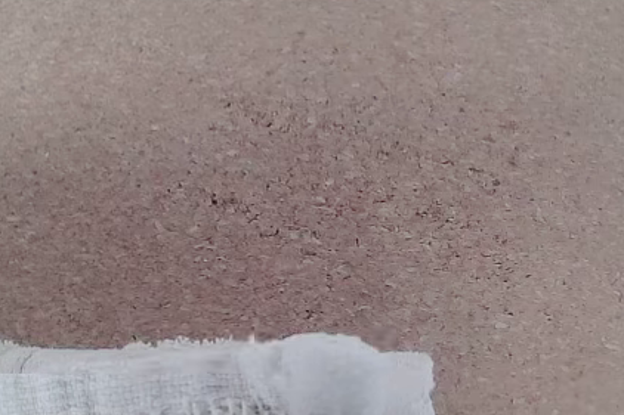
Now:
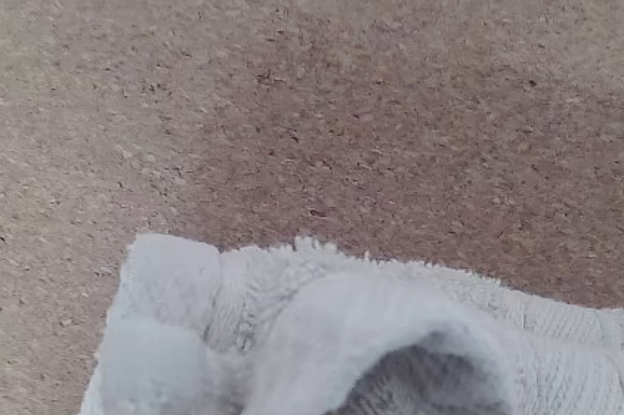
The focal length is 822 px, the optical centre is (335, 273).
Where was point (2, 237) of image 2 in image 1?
out of view
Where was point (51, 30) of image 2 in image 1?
out of view
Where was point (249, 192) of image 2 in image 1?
out of view
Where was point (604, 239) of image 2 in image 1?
out of view
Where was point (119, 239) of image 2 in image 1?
out of view
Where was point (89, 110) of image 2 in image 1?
out of view
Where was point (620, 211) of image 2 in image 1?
out of view
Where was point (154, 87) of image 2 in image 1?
out of view
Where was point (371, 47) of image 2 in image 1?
out of view
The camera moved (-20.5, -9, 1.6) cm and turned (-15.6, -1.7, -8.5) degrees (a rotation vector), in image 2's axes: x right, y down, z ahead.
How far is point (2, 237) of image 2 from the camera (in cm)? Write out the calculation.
In image 1: out of view, so can't triangulate
Estimated depth ≈ 15.3 cm
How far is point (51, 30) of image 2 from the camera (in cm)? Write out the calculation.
In image 1: out of view, so can't triangulate
Estimated depth ≈ 15.2 cm
